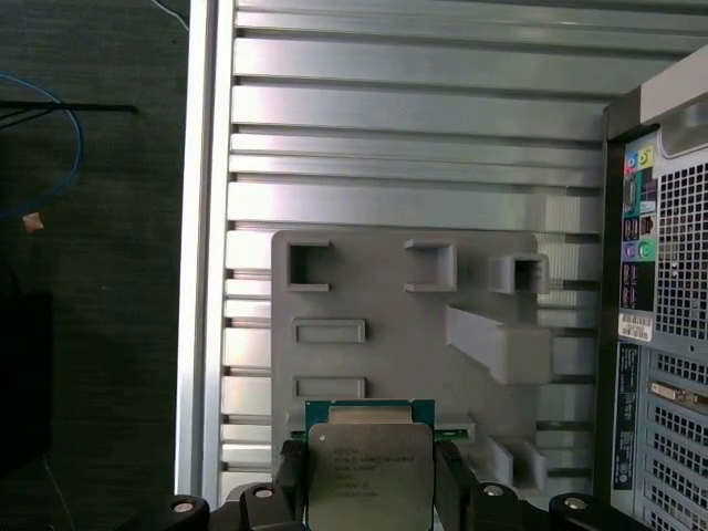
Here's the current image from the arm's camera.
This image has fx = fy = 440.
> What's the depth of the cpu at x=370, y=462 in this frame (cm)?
14.0
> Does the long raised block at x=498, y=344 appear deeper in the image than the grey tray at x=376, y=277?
no
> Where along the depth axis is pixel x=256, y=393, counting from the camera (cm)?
35.9
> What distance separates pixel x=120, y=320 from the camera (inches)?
46.5
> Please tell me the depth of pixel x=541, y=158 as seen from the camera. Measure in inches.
14.4
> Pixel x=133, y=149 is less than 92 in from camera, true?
yes
